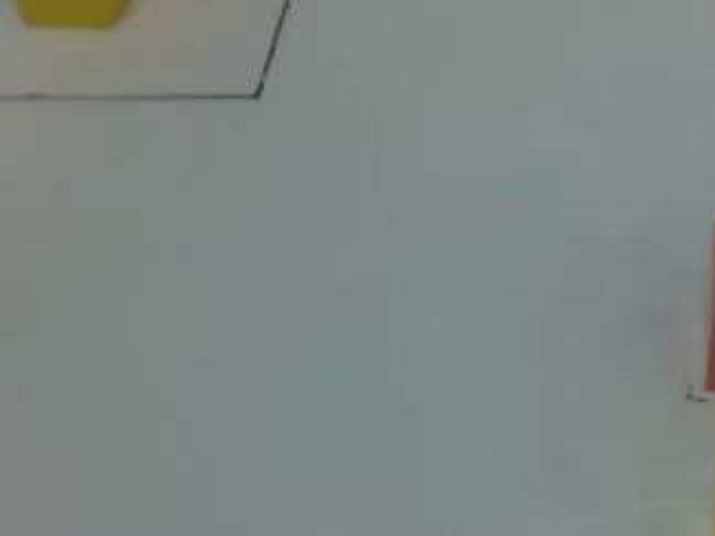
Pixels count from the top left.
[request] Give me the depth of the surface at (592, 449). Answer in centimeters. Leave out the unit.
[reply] 37.8
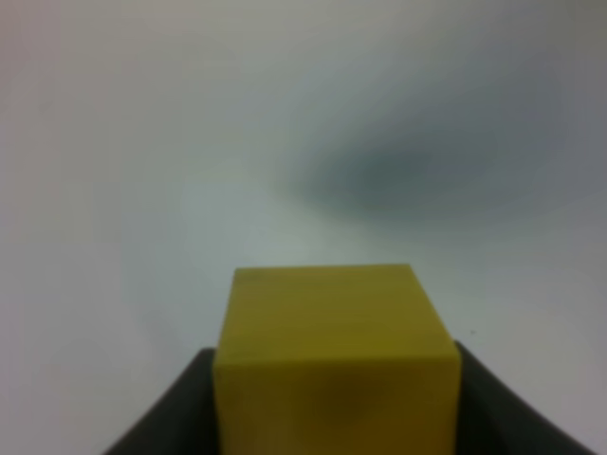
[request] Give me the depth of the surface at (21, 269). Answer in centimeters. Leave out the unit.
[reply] 23.3
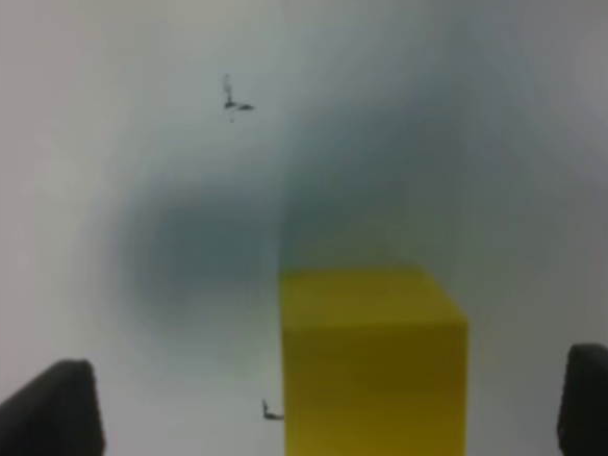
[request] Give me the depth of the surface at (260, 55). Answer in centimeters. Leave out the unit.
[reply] 15.7
